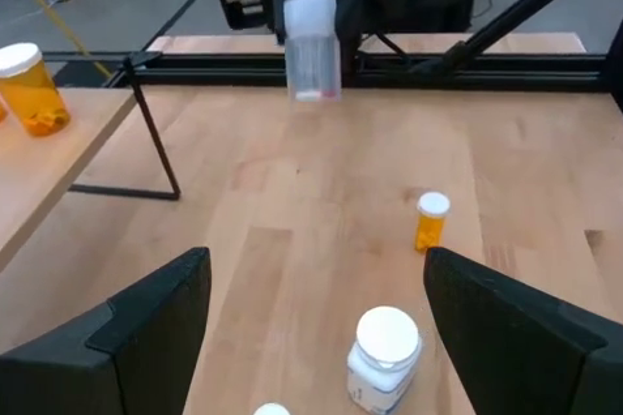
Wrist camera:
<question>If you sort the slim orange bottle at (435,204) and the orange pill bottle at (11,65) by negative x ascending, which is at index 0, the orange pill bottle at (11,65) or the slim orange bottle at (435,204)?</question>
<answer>the slim orange bottle</answer>
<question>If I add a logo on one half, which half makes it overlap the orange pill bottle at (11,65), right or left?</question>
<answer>left</answer>
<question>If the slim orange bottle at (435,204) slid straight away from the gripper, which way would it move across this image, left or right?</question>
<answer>right</answer>
